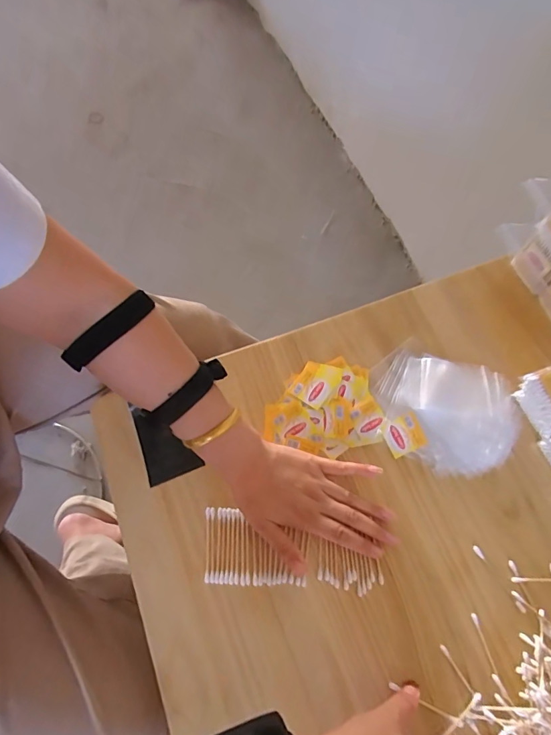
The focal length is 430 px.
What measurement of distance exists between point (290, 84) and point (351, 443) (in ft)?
4.492

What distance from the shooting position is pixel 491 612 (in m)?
0.425

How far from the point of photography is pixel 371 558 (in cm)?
43.5

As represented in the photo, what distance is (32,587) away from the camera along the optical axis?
0.437 m

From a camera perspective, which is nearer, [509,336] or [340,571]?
[340,571]

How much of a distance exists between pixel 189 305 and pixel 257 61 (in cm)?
130.3

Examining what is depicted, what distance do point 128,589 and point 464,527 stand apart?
0.407 m

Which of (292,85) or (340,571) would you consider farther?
(292,85)

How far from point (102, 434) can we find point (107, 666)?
23.0 centimetres

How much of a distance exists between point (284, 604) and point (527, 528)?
269 millimetres

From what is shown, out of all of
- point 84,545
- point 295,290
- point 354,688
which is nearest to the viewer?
point 354,688

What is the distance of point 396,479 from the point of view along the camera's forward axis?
47.8cm

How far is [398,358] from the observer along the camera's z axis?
1.714 feet

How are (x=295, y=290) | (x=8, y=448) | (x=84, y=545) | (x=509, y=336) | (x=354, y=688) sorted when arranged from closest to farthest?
(x=354, y=688) → (x=8, y=448) → (x=509, y=336) → (x=84, y=545) → (x=295, y=290)

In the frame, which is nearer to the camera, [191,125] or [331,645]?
[331,645]

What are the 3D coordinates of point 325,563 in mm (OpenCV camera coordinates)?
(51, 201, 438)

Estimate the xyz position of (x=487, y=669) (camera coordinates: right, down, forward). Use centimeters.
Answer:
(20.1, 28.6, 40.5)

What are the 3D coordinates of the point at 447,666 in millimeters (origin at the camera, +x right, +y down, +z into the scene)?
(164, 286, 408)

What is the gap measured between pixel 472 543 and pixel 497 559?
0.089ft

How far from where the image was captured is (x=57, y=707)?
0.376 meters

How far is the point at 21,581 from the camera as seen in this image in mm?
437

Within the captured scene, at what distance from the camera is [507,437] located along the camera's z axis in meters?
0.477

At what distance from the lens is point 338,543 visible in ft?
1.429
